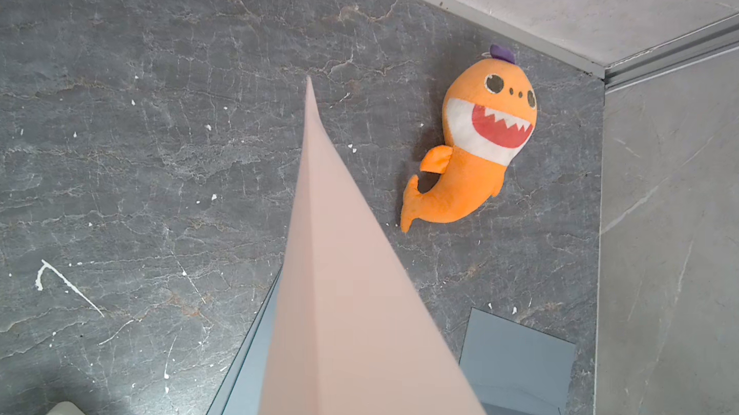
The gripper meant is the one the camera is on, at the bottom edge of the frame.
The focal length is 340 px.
Between the orange plush seen at (491, 104) and the paper seen at (372, 413), the end-of-arm tool is nearest to the paper.
